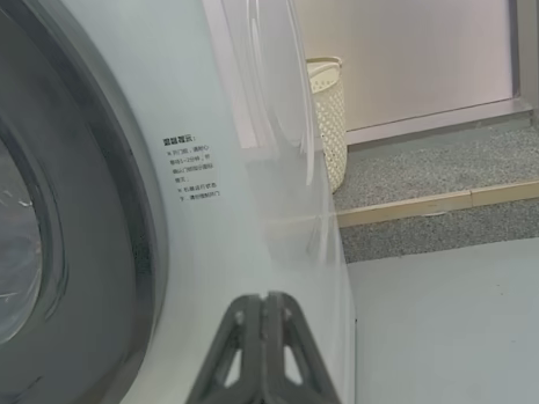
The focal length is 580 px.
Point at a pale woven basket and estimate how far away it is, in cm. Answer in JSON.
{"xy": [332, 90], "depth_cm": 104.7}
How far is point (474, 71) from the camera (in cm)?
126.3
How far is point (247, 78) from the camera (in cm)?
42.8
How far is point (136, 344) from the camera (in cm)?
43.0
